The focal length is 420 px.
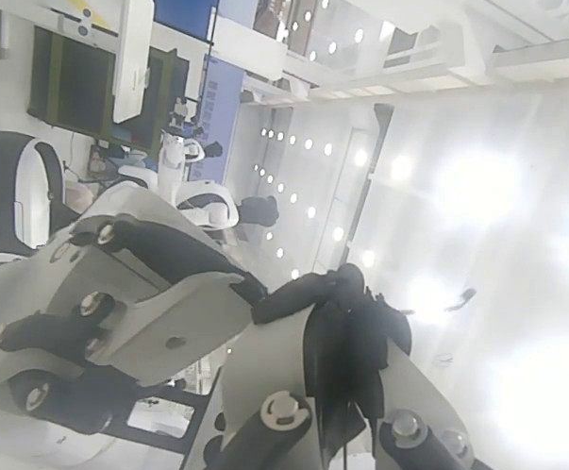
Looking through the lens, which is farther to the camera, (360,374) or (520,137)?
(520,137)

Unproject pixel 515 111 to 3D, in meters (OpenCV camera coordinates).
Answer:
(2.972, -1.510, 5.312)

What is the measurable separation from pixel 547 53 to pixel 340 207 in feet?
12.233

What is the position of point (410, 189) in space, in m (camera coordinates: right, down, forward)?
(1.991, -0.642, 6.439)

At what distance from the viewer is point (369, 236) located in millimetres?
6864

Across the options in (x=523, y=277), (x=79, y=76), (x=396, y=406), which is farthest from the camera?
(x=523, y=277)

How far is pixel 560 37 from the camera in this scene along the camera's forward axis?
5.079 m

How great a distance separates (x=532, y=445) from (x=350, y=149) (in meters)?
5.507

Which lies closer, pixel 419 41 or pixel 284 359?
pixel 284 359

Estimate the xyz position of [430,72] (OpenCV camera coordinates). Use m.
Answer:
(2.192, -2.257, 6.386)

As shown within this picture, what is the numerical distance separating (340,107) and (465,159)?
292.5cm

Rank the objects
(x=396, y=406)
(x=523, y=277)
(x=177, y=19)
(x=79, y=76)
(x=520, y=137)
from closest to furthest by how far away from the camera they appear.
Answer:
(x=396, y=406) < (x=79, y=76) < (x=523, y=277) < (x=520, y=137) < (x=177, y=19)

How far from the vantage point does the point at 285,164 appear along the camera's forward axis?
335.22 inches

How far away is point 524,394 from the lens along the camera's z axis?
12.888 ft

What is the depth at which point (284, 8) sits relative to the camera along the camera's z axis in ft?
23.270

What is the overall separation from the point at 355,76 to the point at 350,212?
2259mm

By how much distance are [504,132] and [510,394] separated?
10.812 ft

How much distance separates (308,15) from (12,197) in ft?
21.439

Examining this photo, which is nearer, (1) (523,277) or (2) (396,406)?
(2) (396,406)

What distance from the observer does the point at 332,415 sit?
111mm

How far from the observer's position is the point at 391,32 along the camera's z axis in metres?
7.135

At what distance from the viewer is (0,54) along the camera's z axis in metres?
2.718

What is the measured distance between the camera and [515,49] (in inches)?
222.42
